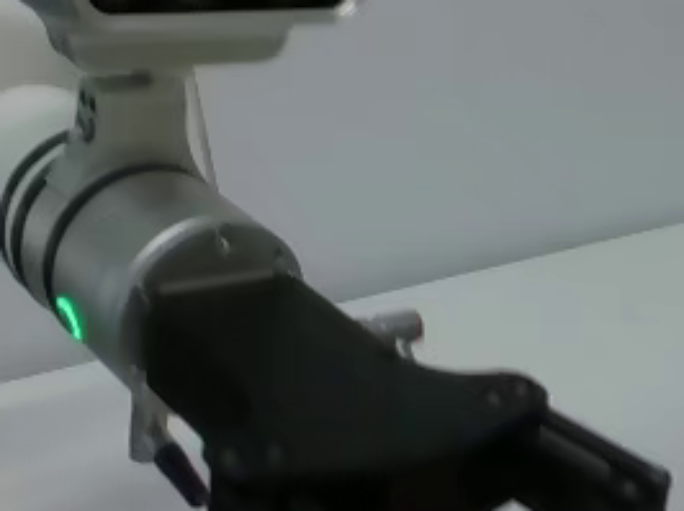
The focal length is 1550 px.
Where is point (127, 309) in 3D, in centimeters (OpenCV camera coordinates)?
(-5.4, 1.4, 40.0)

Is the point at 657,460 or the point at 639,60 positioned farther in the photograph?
the point at 639,60

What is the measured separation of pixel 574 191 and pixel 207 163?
0.220 metres

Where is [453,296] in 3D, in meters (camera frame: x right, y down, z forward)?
(0.062, 0.023, 0.860)

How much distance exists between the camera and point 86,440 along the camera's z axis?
0.743 metres

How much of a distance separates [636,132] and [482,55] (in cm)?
10.8

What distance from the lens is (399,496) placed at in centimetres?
32.9

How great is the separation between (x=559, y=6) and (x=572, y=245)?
144 millimetres

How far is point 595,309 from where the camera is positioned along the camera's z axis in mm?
794

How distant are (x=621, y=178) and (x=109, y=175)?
0.546 metres

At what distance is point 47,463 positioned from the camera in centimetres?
72.1

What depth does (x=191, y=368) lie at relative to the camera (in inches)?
14.73

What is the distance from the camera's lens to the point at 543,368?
2.366ft

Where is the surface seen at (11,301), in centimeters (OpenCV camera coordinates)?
(-18.0, 2.5, 86.9)

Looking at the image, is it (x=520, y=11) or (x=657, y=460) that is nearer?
(x=657, y=460)

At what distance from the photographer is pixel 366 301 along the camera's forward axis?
88.1 cm

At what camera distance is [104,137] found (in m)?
0.435

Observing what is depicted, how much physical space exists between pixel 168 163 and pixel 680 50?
548 mm

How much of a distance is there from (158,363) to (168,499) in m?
0.277

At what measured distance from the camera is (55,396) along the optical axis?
82.1 centimetres

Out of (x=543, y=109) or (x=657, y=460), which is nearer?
(x=657, y=460)
